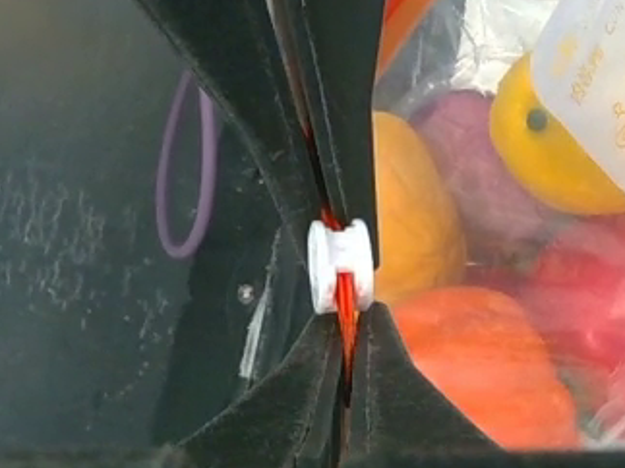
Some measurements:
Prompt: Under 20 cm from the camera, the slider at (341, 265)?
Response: Yes.

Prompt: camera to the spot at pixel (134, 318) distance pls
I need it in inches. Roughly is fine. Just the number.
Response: 20

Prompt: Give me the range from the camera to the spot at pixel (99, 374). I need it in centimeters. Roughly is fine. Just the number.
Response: 52

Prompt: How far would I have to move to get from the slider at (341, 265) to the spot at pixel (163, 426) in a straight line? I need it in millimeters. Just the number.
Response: 376

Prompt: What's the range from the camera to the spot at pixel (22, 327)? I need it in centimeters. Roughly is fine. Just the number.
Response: 56

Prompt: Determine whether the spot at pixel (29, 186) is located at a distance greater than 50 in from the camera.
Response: No.

